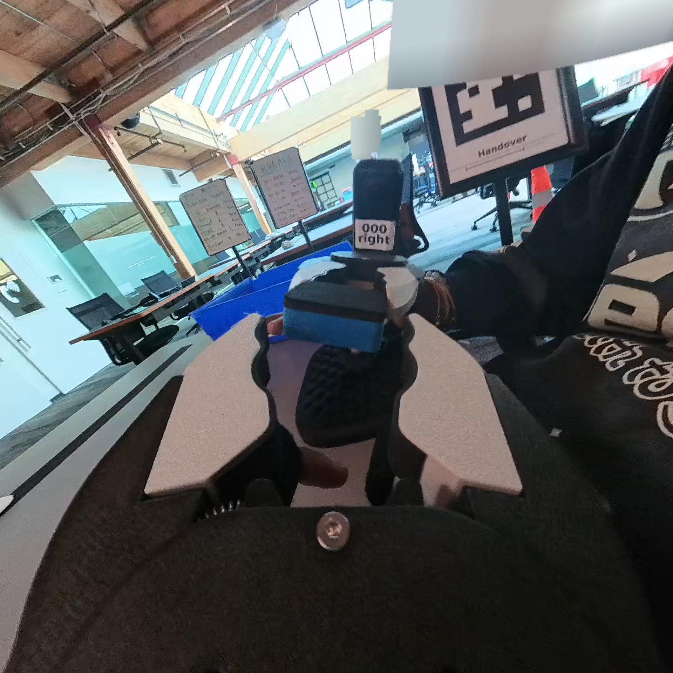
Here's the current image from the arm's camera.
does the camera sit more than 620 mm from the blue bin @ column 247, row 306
No.
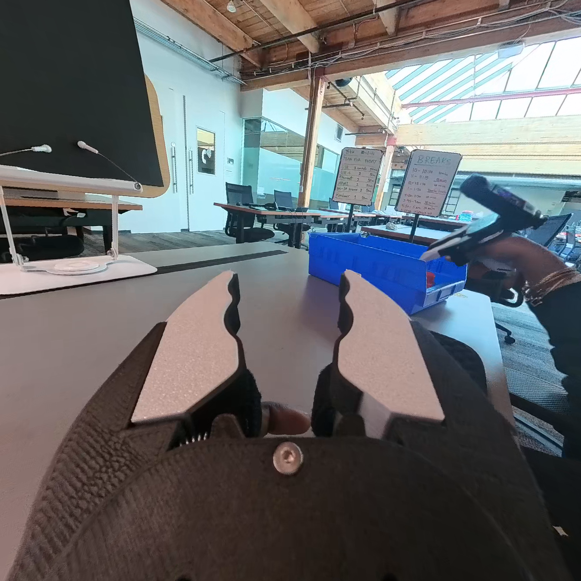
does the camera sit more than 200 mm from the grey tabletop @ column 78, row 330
Yes.
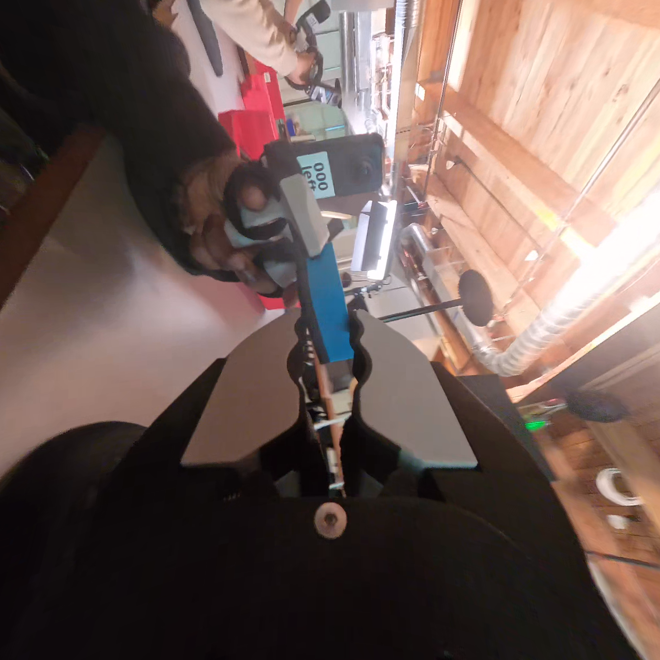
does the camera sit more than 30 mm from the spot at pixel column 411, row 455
Yes.
